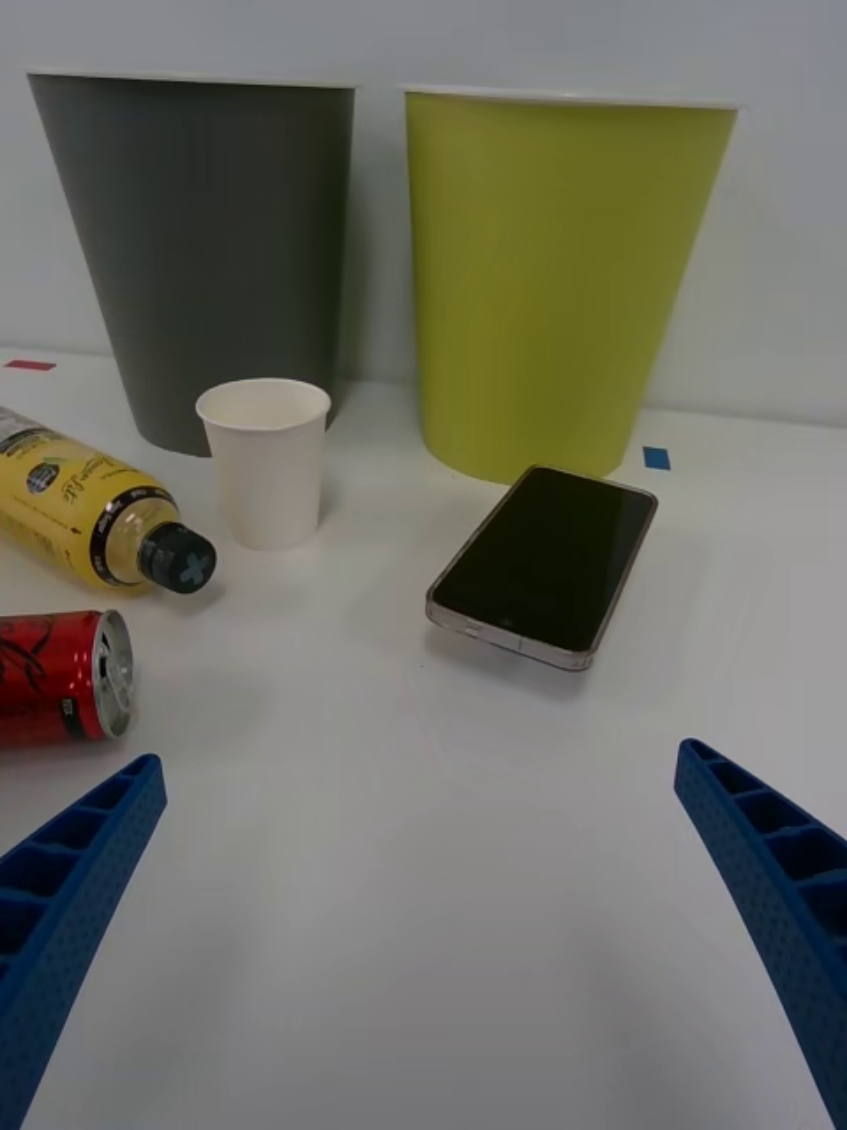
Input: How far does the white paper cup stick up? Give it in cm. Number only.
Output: 8.2
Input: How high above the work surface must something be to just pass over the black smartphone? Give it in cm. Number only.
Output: 4.0
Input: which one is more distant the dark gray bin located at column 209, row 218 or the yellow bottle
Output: dark gray bin
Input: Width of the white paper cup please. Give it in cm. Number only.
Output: 5.8
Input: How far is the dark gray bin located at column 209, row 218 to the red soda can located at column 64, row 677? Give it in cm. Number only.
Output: 28.8
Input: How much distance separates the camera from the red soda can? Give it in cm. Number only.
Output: 25.8
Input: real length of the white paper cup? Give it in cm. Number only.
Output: 10.0
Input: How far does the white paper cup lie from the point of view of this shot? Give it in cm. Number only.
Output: 35.3
